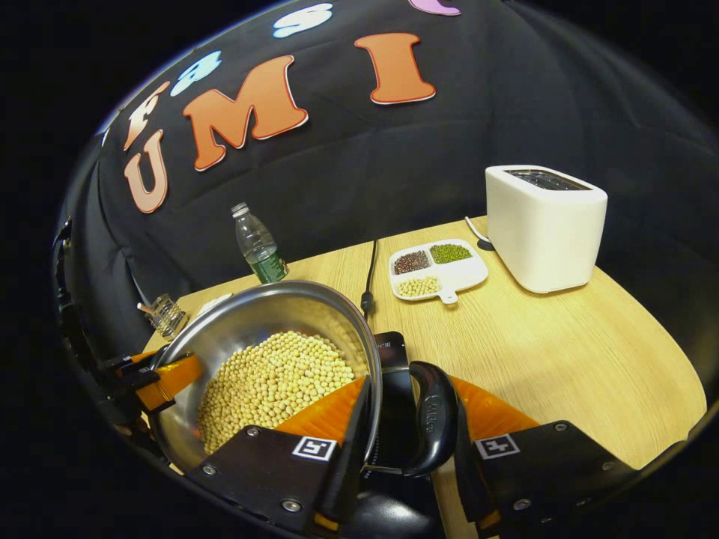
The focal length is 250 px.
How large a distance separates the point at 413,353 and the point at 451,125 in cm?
55.5

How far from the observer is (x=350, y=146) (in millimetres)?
498

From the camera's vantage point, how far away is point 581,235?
7.06 inches

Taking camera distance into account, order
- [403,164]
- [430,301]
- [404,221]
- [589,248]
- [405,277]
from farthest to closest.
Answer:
[404,221], [403,164], [405,277], [430,301], [589,248]

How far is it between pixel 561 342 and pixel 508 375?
79mm

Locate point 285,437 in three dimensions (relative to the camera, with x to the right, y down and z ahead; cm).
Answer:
(-3.3, 7.2, 6.7)

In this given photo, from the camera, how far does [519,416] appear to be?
0.067 meters

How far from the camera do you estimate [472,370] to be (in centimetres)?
21.3

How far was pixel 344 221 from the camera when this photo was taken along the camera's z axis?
2.053ft

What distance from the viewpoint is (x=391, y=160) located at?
51.6cm

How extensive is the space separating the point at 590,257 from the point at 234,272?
895mm

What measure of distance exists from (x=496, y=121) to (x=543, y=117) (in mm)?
159

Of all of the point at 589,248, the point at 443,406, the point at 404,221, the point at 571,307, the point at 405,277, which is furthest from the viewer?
the point at 404,221

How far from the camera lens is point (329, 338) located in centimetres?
22.4

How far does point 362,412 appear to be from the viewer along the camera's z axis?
3.85 inches

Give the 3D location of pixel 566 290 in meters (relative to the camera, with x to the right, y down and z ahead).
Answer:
(0.279, 0.032, 0.237)

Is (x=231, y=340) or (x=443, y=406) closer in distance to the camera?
(x=443, y=406)

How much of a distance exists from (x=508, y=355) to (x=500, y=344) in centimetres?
1.9

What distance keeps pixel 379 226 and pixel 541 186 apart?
44.8 centimetres

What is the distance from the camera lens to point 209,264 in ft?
2.368

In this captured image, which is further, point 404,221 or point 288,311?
point 404,221

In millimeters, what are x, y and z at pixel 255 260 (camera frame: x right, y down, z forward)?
(-190, -18, 409)
